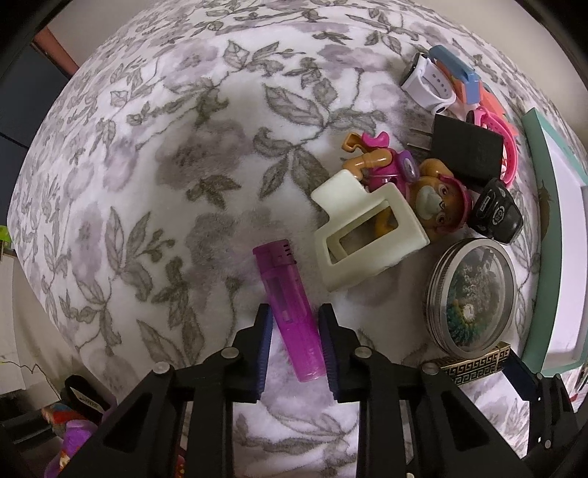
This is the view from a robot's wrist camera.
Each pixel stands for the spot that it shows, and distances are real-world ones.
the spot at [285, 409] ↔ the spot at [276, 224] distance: 11.6cm
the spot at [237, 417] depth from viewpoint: 11.9cm
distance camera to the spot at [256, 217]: 13.1cm
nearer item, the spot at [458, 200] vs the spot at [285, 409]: the spot at [458, 200]
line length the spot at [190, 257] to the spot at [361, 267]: 10.0cm
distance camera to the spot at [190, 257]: 13.1cm
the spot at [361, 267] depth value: 9.9cm
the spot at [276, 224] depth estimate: 13.0cm
